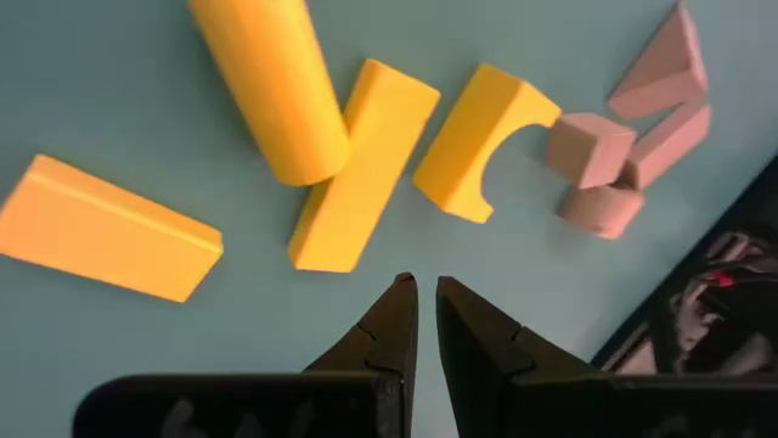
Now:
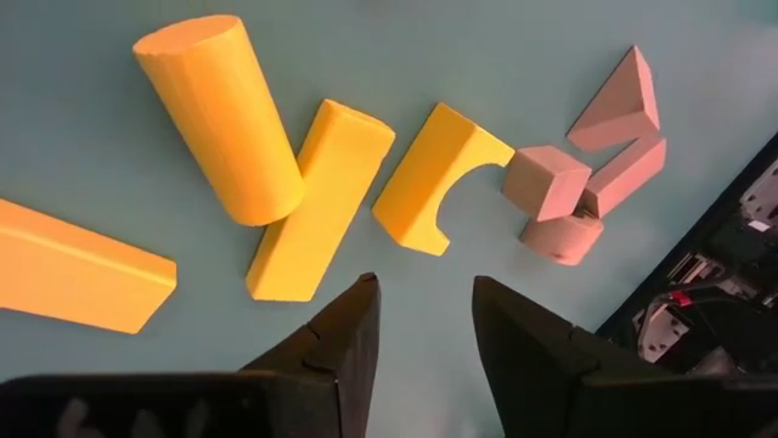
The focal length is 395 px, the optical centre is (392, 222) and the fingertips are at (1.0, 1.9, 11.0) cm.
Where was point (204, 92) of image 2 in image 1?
[256, 39]
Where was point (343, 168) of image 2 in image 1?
[387, 128]
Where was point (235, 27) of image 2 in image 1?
out of view
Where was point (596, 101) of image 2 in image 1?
[638, 64]
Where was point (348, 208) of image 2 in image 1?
[392, 170]
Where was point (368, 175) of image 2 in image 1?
[412, 137]
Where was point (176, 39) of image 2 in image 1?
out of view
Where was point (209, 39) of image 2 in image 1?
out of view
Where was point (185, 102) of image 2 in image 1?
[236, 50]
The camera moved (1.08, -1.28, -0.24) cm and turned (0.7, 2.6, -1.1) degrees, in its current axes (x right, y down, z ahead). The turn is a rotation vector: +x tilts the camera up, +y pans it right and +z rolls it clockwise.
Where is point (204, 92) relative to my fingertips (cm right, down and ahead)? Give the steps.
Same point in image 1: (256, 39)
Lens distortion: small
Without the rotation = (256, 39) rotated by (-0.7, -2.6, 1.1) degrees = (240, 39)
Disparity in y = 39 - 92 = -53 px
Pixels from centre = 39 - 222 = -183 px
Depth = (focal length × move down - pixels from centre × move ahead) / disparity = (395 × (-1.28) - (-183) × (-0.24)) / (-53) = (-505.6 - 43.92) / (-53) = -549.52 / (-53) = 10.4 cm
Right of the camera = (x - centre x) × depth / focal length = (204 - 392) × 10.4 / 395 = -4.9 cm
Down from the camera = (y - centre y) × depth / focal length = (92 - 222) × 10.4 / 395 = -3.4 cm
From the fingertips = (right, down, depth) - fingertips = (-4.9, -3.4, 10.4) - (1.0, 1.9, 11.0) = (-5.9, -5.3, -0.6) cm
If I closed now, would that point be between the fingertips? no
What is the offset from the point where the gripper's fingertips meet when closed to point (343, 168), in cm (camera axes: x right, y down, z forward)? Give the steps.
Same point in image 1: (387, 128)
Lens distortion: small
Without the rotation = (387, 128) rotated by (-0.7, -2.6, 1.1) degrees = (371, 133)
Disparity in y = 133 - 168 = -35 px
Pixels from centre = 133 - 222 = -89 px
Depth = (focal length × move down - pixels from centre × move ahead) / disparity = (395 × (-1.28) - (-89) × (-0.24)) / (-35) = (-505.6 - 21.36) / (-35) = -526.96 / (-35) = 15.1 cm
Right of the camera = (x - centre x) × depth / focal length = (343 - 392) × 15.1 / 395 = -1.9 cm
Down from the camera = (y - centre y) × depth / focal length = (168 - 222) × 15.1 / 395 = -2.1 cm
From the fingertips = (right, down, depth) - fingertips = (-1.9, -2.1, 15.1) - (1.0, 1.9, 11.0) = (-2.9, -4.0, 4.1) cm
If I closed now, would that point be between the fingertips? no
